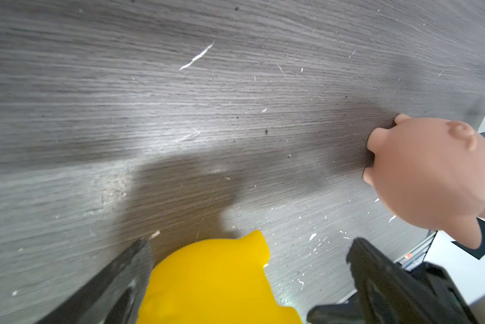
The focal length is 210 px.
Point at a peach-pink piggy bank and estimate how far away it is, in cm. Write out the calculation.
Pixel: (432, 175)
Edges: (415, 225), (457, 120)
Apparent span = √((457 − 415)² + (225 − 120)²) = 113 px
True span ≈ 10.6 cm
Depth = focal length × true span / apparent span = 210 × 10.6 / 113 = 19.7 cm
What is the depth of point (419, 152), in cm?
20.2
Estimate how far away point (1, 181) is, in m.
0.096
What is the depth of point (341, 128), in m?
0.213
